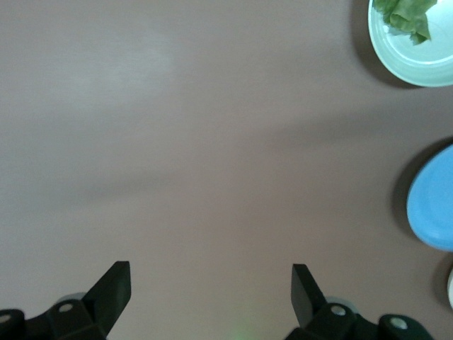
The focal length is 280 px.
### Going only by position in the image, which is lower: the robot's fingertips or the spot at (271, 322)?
the spot at (271, 322)

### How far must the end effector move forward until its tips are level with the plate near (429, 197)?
approximately 256 mm

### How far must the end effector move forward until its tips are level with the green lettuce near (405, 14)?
approximately 206 mm

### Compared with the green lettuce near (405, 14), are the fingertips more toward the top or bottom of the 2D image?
bottom

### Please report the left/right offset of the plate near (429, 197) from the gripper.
right: 320 mm

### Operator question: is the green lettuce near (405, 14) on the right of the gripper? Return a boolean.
true

